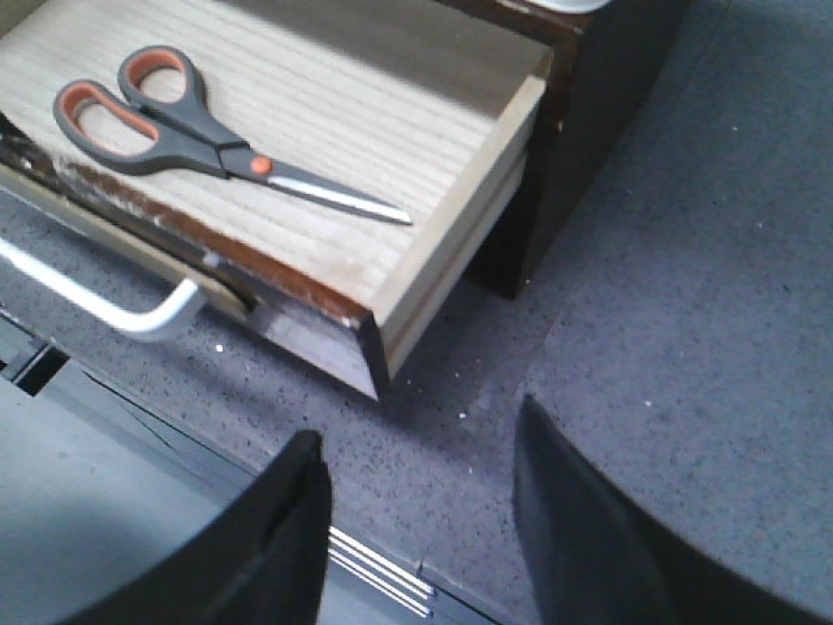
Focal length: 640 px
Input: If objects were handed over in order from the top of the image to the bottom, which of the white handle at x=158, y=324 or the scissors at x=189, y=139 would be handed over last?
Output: the white handle
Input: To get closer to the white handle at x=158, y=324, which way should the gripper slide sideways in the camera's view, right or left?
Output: left
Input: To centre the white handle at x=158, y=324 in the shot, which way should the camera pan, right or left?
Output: left
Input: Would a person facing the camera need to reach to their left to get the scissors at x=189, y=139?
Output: no
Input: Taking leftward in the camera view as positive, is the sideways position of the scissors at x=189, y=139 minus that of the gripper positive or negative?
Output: positive
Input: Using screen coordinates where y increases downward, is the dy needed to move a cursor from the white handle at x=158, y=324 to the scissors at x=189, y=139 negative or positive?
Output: negative
